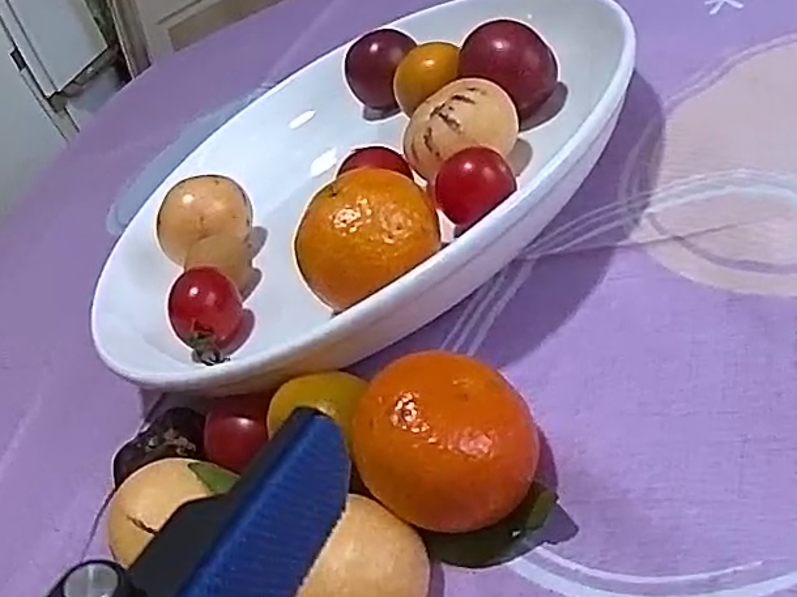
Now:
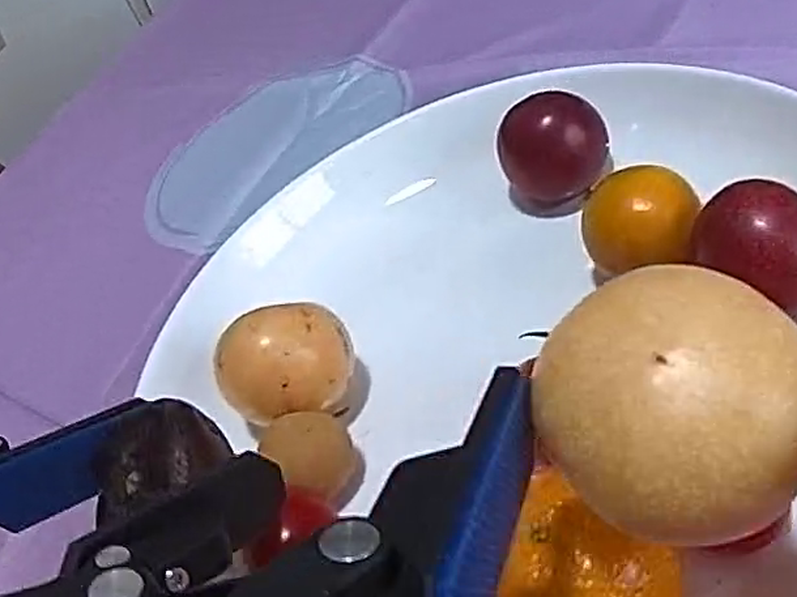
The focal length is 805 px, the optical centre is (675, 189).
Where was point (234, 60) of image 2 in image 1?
[166, 118]
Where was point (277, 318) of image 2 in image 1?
[196, 184]
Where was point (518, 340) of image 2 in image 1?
hidden
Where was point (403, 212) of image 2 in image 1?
[288, 143]
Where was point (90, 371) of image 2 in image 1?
[71, 325]
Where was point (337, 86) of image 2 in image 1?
[246, 106]
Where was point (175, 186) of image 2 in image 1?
[129, 202]
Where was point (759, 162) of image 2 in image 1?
hidden
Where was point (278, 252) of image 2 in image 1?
hidden
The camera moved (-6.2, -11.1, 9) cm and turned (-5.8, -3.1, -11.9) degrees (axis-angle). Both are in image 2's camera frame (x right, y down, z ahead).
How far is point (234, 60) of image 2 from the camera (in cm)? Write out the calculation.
In image 1: (166, 118)
Lens distortion: too large to triangulate
Estimated depth: about 48.8 cm
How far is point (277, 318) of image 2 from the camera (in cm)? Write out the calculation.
In image 1: (196, 184)
Lens distortion: too large to triangulate
Estimated depth: about 21.3 cm
